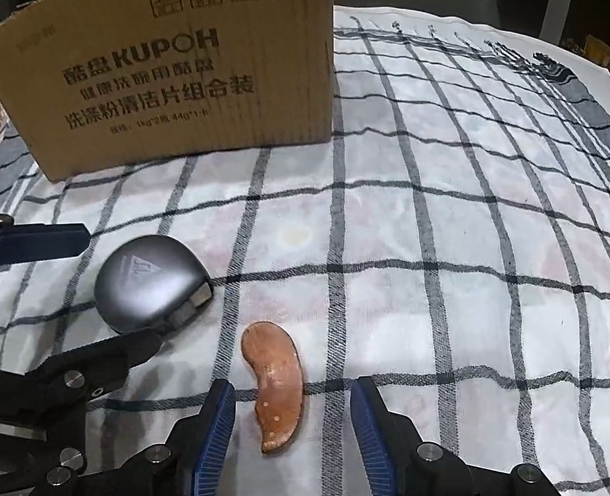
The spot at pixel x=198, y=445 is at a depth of 77 millimetres.
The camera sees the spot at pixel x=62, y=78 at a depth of 163 millimetres.
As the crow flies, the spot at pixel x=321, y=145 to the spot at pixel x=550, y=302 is 178 millimetres.
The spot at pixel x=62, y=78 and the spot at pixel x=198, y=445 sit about 226 millimetres from each other.
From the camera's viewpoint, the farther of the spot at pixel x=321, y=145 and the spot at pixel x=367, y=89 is the spot at pixel x=367, y=89.
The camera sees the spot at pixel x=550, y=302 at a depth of 158 millimetres.
